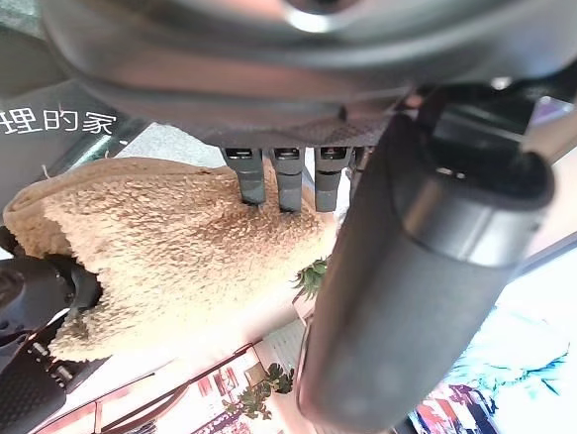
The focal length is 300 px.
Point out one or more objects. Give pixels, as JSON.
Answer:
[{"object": "cloth", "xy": [166, 245]}]

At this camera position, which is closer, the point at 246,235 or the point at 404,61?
the point at 404,61

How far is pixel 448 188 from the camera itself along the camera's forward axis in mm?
49

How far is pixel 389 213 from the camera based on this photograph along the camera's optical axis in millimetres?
56

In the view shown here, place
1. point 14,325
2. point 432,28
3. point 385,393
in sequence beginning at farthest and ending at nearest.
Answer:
point 14,325
point 385,393
point 432,28

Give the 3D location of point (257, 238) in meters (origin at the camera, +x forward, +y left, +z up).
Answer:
(0.166, 0.016, -0.012)

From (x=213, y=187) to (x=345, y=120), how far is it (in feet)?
0.380

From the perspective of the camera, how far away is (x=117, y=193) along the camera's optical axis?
147 millimetres

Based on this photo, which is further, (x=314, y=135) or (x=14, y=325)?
(x=14, y=325)

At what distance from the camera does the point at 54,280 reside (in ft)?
0.515

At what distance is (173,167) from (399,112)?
13.5 centimetres

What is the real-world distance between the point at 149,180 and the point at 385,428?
5.57 inches

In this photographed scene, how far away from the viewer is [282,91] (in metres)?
0.057

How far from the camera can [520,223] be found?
0.049 m

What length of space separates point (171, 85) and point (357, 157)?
0.086 metres

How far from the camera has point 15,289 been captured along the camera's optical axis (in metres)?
0.144

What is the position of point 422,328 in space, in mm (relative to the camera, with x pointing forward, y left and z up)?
(61, -28, -23)

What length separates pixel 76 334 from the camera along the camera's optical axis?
0.493 feet
